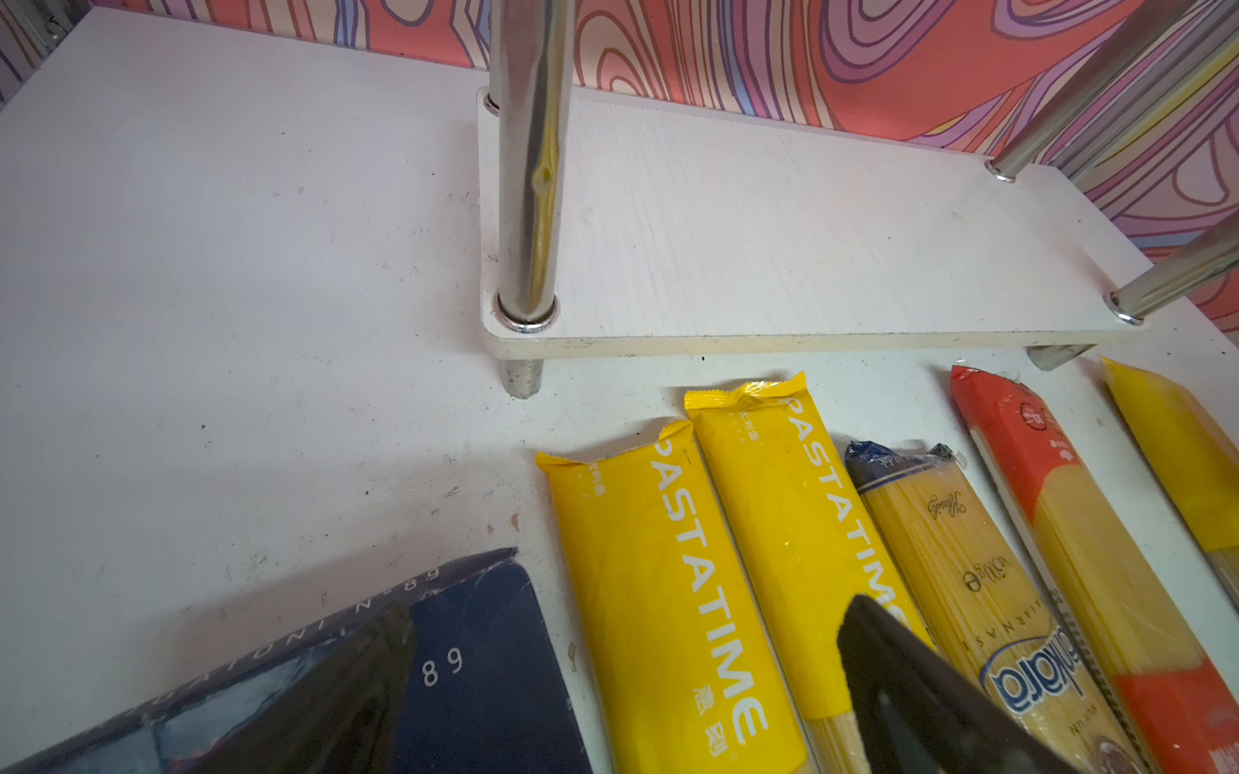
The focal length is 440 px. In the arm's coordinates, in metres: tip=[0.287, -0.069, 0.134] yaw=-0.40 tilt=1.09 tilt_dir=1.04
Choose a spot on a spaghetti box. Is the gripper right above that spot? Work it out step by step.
Spaghetti box: at (484, 716)
Where the gripper would land: (551, 669)
Offset right in the picture ≈ -0.026 m
Offset up in the picture ≈ -0.014 m
Picture right, in the arm's axes = (cos(yaw), sin(yaw)) = (cos(-0.40), sin(-0.40)) = (0.921, -0.389)
Picture up, in the arm's axes = (-sin(yaw), cos(yaw)) = (0.389, 0.921)
Move = offset right · picture right + offset up · picture up = -0.026 · (0.921, -0.389) + (-0.014) · (0.389, 0.921) = (-0.029, -0.003) m
Goal = tip + move = (0.287, -0.069) + (-0.029, -0.003) = (0.258, -0.072) m
Length of the move = √((-0.029)² + (-0.003)²) = 0.029 m
Lined up (within 0.02 m)? 0.029 ≥ 0.02, so no
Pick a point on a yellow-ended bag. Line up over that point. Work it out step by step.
Yellow-ended bag: at (690, 686)
Where the gripper would land: (551, 669)
Offset right in the picture ≈ 0.055 m
Offset up in the picture ≈ -0.007 m
Picture right, in the arm's axes = (cos(yaw), sin(yaw)) = (cos(-0.40), sin(-0.40)) = (0.921, -0.389)
Picture up, in the arm's axes = (-sin(yaw), cos(yaw)) = (0.389, 0.921)
Move = offset right · picture right + offset up · picture up = 0.055 · (0.921, -0.389) + (-0.007) · (0.389, 0.921) = (0.048, -0.028) m
Goal = tip + move = (0.287, -0.069) + (0.048, -0.028) = (0.335, -0.097) m
Length of the move = √(0.048² + (-0.028)²) = 0.056 m
Lined up before moving (within 0.02 m)? 0.056 ≥ 0.02, so no
